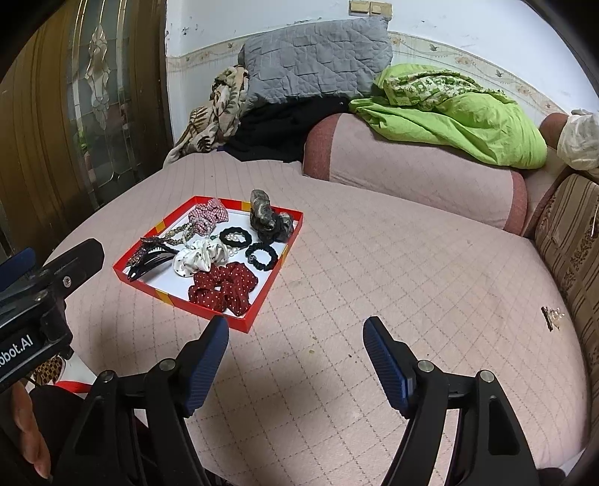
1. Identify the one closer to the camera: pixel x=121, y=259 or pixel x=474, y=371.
pixel x=474, y=371
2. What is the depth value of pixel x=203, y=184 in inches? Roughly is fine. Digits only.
24
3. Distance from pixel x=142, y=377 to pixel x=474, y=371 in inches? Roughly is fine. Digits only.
14
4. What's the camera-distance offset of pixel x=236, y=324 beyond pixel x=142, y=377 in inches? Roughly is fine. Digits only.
8
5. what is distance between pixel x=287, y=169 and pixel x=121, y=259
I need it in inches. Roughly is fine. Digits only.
22
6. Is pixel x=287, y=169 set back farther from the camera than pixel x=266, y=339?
Yes
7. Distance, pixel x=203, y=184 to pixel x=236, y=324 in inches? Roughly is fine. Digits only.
20
